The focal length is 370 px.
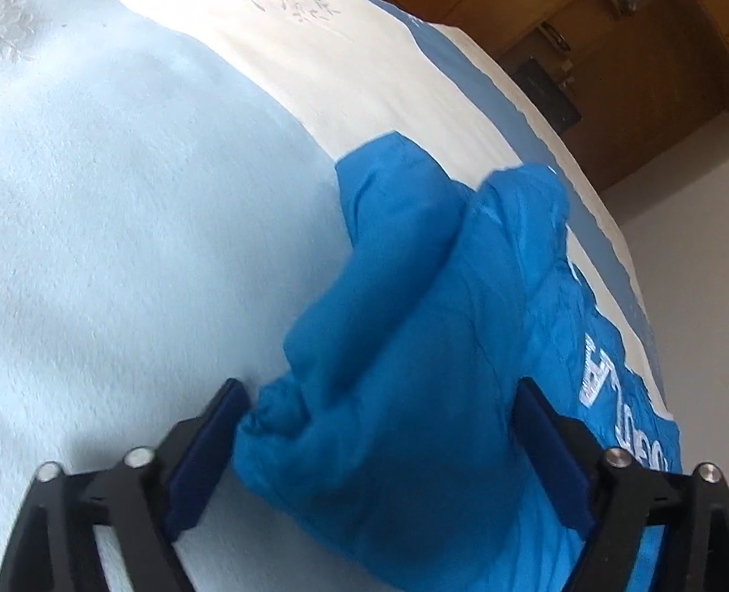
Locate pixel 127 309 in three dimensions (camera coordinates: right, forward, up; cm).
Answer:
(-7.6, 9.9, -0.5)

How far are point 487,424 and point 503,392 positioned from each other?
1.4 centimetres

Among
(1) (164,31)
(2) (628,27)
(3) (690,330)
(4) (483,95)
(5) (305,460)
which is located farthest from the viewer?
(2) (628,27)

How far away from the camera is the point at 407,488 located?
3.98 inches

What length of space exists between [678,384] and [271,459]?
5.355 ft

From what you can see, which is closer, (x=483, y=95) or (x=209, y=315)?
(x=209, y=315)

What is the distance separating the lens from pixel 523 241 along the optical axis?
6.22 inches

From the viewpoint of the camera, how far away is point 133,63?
140 millimetres

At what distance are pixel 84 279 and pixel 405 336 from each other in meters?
0.106

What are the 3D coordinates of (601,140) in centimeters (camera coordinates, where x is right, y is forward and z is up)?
(177.0, 215.3, 116.2)

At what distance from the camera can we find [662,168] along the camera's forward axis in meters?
1.914

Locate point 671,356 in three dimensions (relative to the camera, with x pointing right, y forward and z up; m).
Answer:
(1.319, 1.155, -0.274)

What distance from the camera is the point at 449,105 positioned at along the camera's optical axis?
0.376 m

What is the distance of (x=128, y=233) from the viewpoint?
0.109 metres

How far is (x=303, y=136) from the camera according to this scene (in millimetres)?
198

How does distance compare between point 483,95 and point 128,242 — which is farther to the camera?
point 483,95

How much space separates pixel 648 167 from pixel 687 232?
0.977 metres

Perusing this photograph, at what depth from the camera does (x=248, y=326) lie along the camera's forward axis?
0.130m

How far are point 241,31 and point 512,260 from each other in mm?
244

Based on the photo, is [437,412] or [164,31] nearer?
[437,412]

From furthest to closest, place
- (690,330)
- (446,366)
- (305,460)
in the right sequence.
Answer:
(690,330)
(446,366)
(305,460)

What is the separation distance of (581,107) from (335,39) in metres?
2.635

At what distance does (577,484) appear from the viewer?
0.067 meters
